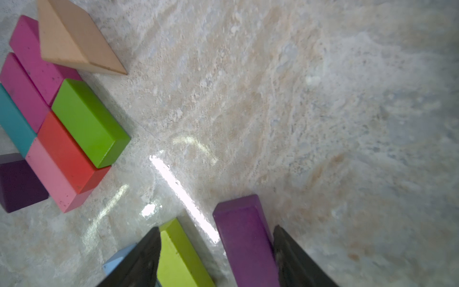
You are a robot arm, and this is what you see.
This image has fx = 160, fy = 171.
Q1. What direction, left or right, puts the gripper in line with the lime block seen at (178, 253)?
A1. left

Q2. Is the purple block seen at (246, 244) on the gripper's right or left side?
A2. right

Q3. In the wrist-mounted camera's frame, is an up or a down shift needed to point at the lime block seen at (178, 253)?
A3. down

